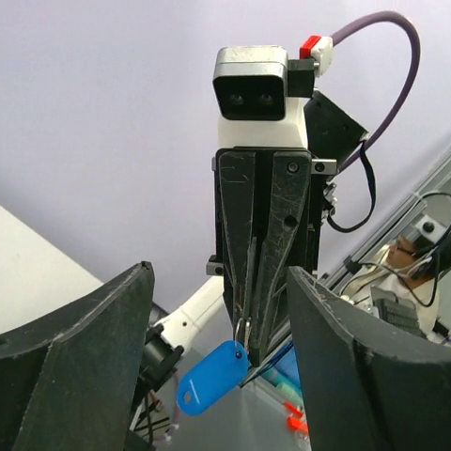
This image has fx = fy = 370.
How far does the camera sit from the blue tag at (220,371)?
0.181 meters
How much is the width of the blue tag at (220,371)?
0.019 meters
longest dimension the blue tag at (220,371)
0.042 meters
